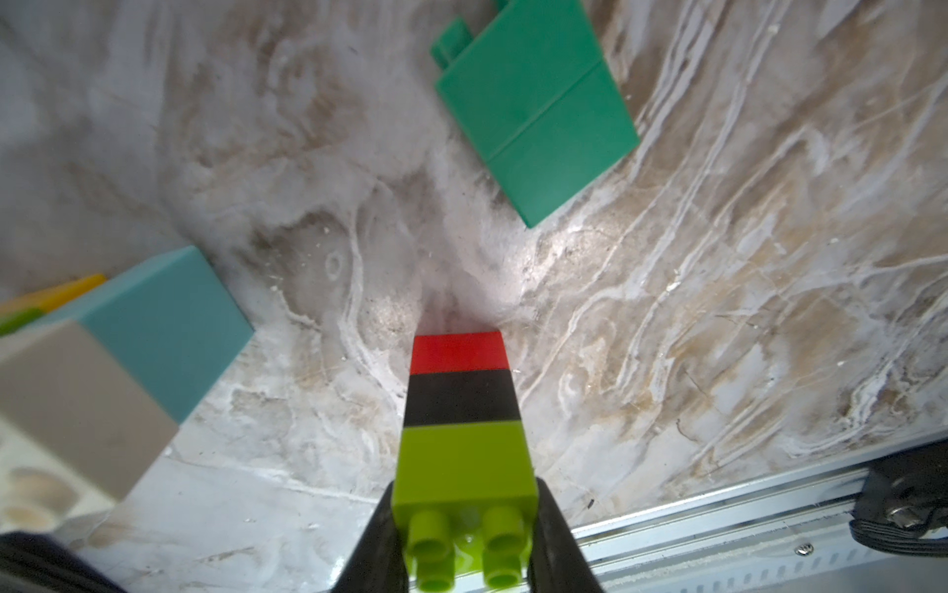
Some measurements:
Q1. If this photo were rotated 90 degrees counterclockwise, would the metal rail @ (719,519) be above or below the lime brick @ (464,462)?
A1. Above.

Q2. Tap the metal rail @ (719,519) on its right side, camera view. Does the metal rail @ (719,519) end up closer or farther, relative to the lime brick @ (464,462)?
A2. Closer.

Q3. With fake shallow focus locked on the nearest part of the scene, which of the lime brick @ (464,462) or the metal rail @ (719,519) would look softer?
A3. The metal rail.

